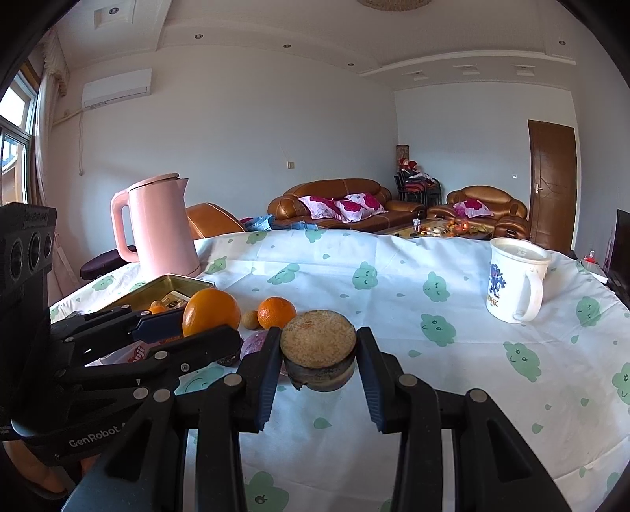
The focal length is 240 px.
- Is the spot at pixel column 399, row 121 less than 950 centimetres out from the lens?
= yes
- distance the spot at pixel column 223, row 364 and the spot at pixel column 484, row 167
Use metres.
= 4.351
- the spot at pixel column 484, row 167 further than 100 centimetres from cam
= yes
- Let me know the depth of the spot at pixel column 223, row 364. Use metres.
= 0.228
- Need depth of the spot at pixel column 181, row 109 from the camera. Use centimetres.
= 184.5
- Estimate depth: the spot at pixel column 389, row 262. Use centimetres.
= 40.5
